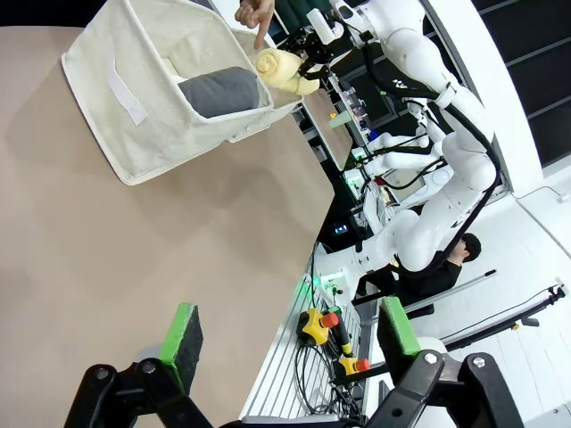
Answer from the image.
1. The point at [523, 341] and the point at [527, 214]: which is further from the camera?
The point at [527, 214].
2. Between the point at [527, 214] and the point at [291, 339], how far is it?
3.612 m.
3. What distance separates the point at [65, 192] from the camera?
0.286 m.
